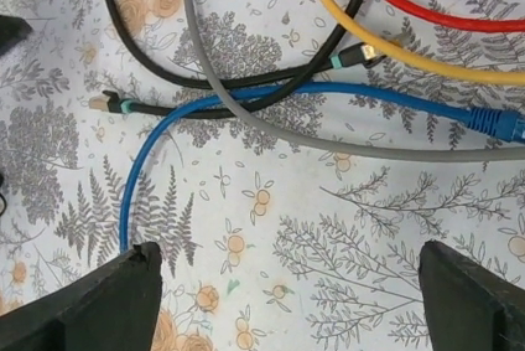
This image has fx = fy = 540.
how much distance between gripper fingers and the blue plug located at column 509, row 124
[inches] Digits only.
5.9
